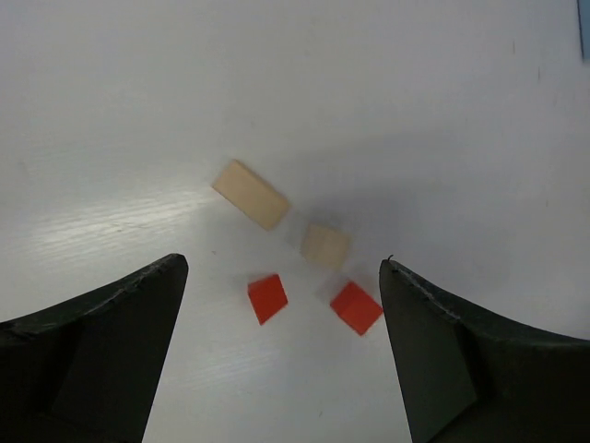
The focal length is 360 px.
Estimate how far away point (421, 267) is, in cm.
33.3
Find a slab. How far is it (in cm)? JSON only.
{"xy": [250, 193], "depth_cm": 29.1}
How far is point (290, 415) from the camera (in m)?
0.325
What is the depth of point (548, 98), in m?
0.339
